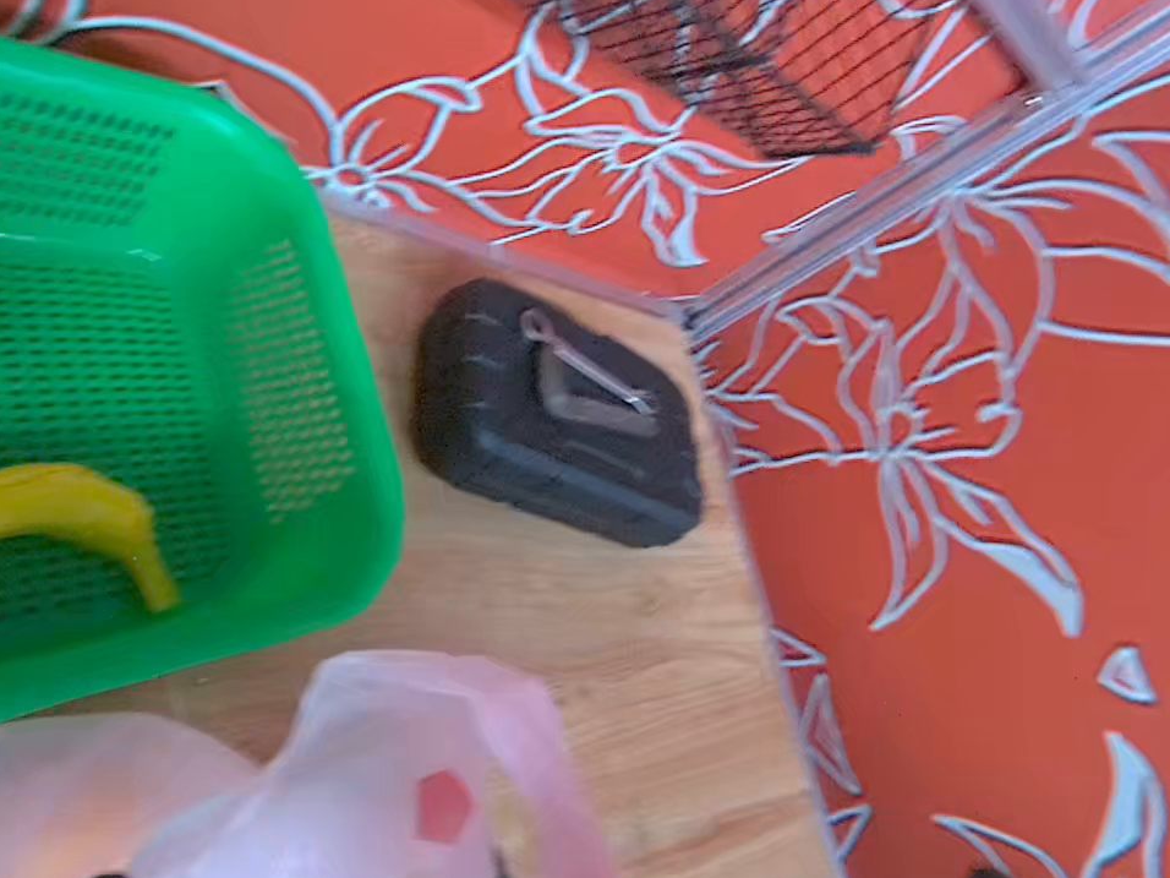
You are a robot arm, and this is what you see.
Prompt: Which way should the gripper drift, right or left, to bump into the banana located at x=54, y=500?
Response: Left.

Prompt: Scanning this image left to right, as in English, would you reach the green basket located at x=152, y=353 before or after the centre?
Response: Before.

